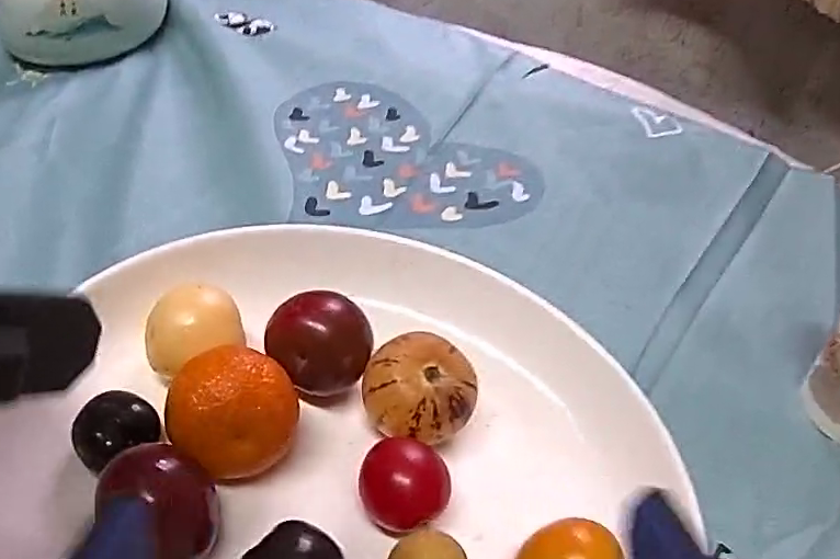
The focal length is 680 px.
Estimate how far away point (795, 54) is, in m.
0.81
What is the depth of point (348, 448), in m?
0.25
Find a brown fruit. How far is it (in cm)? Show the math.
Position in the image: (421, 386)
Edge pixels: (364, 375), (476, 398)
Size in pixels = √((476 - 364)² + (398 - 375)²) = 114 px
Physical size ≈ 4.0 cm
Distance from the camera = focal length · physical size / size in pixels = 680 · 4.0 / 114 = 23.9 cm
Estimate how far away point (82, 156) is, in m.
0.35
